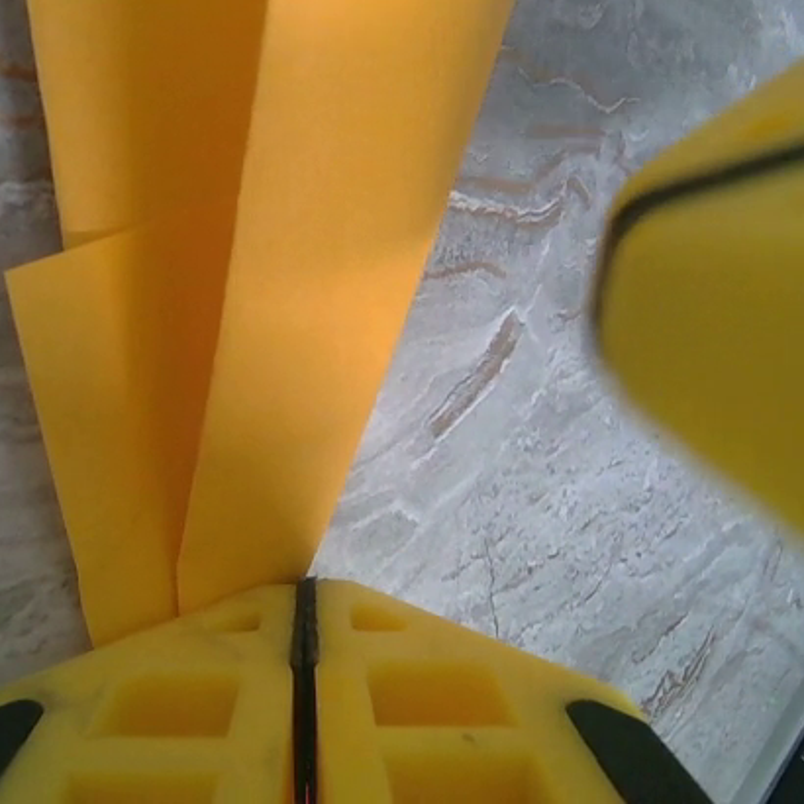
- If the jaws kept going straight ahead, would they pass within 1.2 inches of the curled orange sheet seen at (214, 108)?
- no
